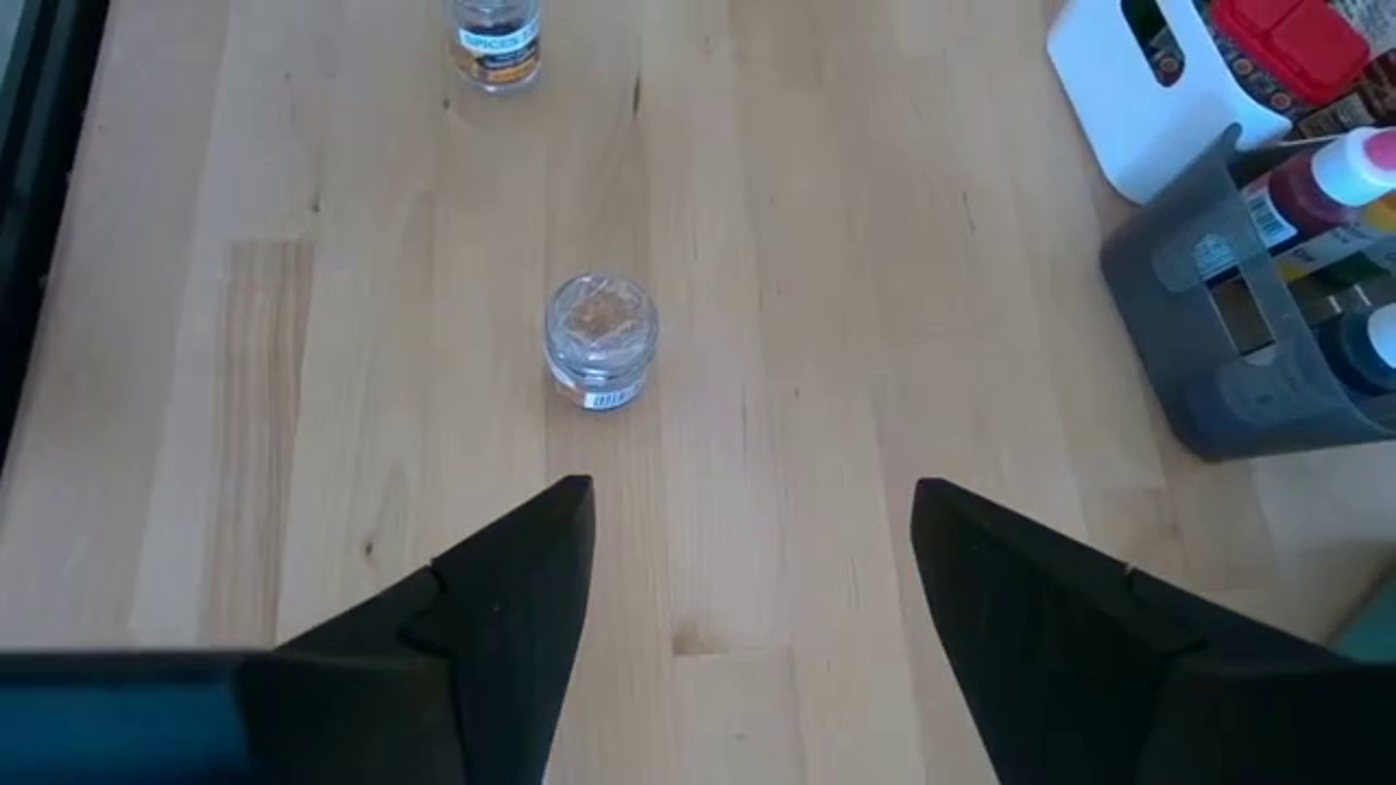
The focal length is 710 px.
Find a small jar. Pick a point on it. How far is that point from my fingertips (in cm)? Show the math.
Where the fingertips would meet: at (762, 509), depth ~ 10.9 cm
Small jar: at (603, 317), depth ~ 24.5 cm
Forward = object depth - fingertip depth = 24.5 - 10.9 = 13.6 cm
Right of the fingertips ~ -4.2 cm
Down from the fingertips ~ -4.3 cm
Distance = sqrt(forward**2 + right**2 + down**2) = sqrt(13.6**2 + (-4.2)**2 + (-4.3)**2) = 14.9 cm
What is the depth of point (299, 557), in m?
0.257
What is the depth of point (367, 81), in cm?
32.1
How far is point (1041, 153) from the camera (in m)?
0.375
